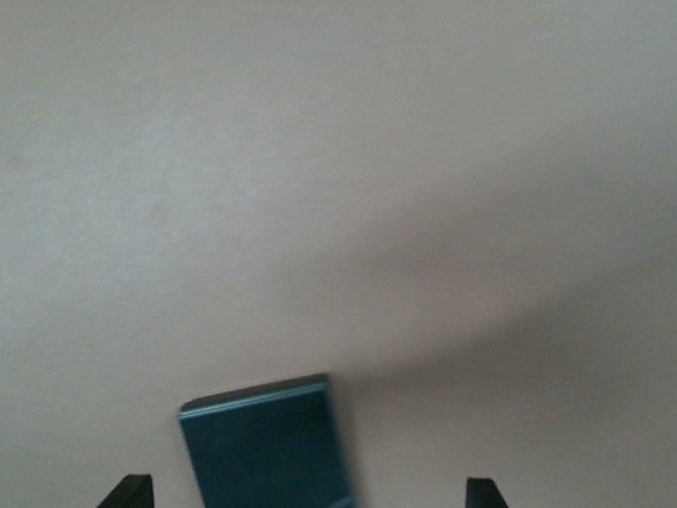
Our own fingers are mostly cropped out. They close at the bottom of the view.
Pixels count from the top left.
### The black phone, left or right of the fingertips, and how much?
Left by 2.7 cm.

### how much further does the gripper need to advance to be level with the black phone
8.8 cm.

